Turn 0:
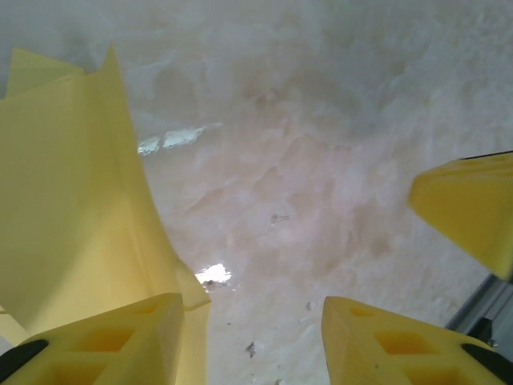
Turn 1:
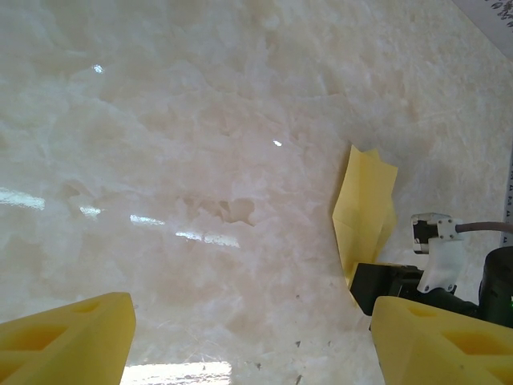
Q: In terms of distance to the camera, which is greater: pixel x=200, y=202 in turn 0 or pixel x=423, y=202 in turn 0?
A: Pixel x=200, y=202 in turn 0.
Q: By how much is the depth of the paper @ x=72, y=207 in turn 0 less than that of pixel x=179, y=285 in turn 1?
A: 16.6 cm.
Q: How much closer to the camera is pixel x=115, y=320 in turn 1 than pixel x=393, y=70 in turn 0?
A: 15.7 cm.
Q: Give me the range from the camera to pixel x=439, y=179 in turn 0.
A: 10.9 cm.
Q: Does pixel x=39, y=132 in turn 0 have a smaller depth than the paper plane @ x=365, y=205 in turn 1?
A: Yes.
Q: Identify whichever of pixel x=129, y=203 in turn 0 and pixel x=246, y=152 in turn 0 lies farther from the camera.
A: Pixel x=246, y=152 in turn 0.
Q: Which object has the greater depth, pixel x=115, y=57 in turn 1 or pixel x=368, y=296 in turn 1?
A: Pixel x=368, y=296 in turn 1.
